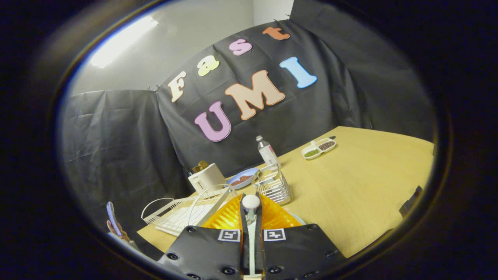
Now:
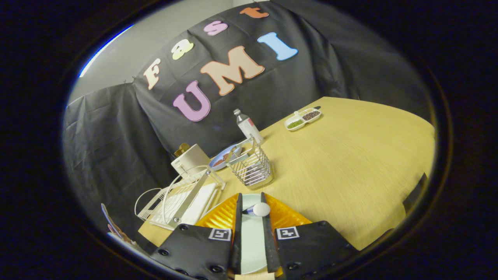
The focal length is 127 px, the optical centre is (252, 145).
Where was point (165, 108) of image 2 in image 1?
[186, 124]
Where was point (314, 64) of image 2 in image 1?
[331, 93]
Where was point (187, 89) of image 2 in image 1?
[210, 109]
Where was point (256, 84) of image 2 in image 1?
[276, 111]
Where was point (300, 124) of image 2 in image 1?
[316, 153]
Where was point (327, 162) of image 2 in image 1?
[339, 188]
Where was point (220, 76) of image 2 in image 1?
[243, 100]
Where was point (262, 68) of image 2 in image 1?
[283, 95]
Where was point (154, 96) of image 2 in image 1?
[176, 110]
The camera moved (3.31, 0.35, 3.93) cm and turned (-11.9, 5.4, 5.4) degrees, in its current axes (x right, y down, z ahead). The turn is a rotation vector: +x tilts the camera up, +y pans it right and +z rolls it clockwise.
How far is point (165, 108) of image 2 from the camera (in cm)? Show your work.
Same point in image 1: (186, 124)
Lens distortion: too large to triangulate
Estimated depth ≈ 86.8 cm
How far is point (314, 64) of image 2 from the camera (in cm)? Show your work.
Same point in image 1: (331, 93)
Lens distortion: too large to triangulate
Estimated depth ≈ 55.6 cm
